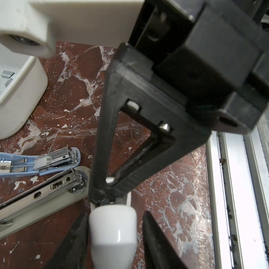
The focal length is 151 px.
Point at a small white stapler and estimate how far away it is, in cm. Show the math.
Position in the image: (113, 228)
Opposite edges: (90, 236), (136, 236)
Apparent size = 136 - 90 = 46 px
Actual size ≈ 2.7 cm
Depth = focal length · actual size / apparent size = 151 · 2.7 / 46 = 8.9 cm
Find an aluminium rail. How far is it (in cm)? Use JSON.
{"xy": [238, 186], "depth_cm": 17.0}
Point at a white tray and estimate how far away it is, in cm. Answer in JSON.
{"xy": [5, 121], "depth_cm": 21.2}
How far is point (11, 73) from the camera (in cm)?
30.3
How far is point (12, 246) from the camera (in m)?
0.174
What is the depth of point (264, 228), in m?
0.153
